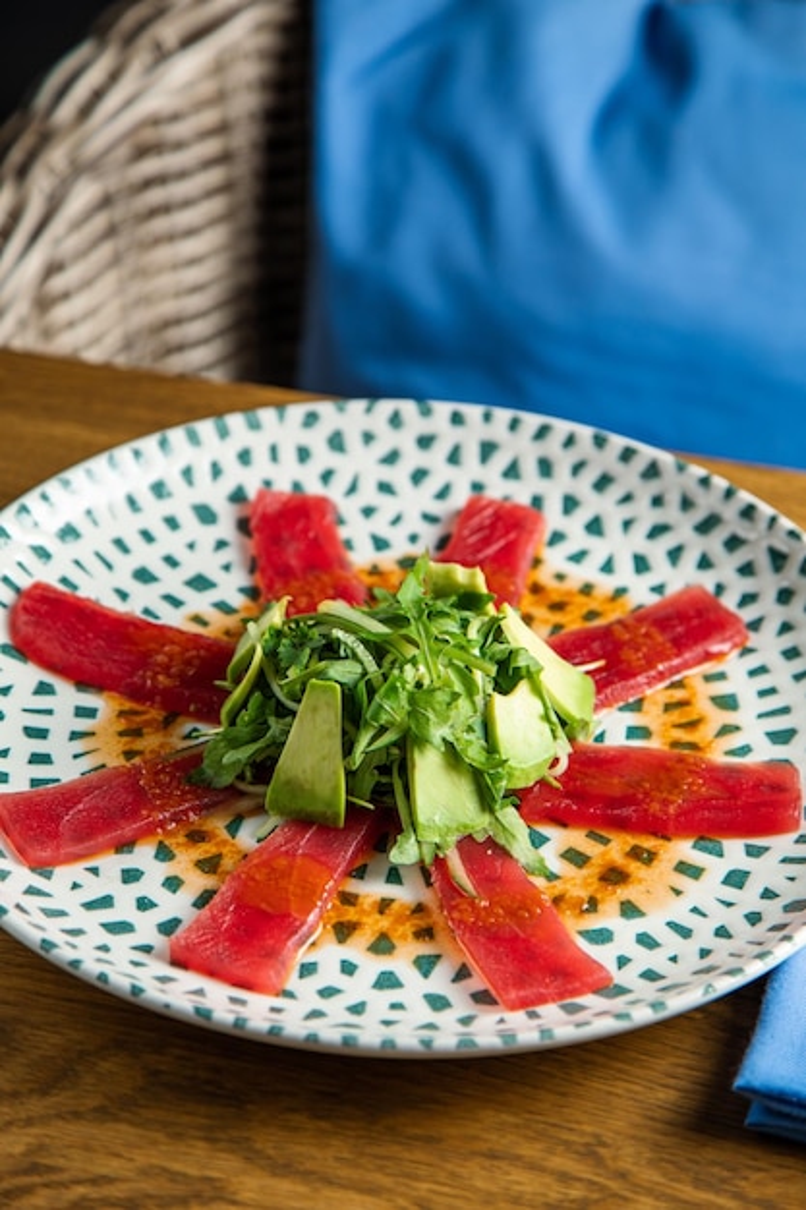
Prompt: How wide is the red tuna slice at (120, 652) where the fingers would close on it?
Response: 2.8 centimetres

Prompt: Estimate the camera's range to the red tuna slice at (120, 652).
Response: 84.3 centimetres

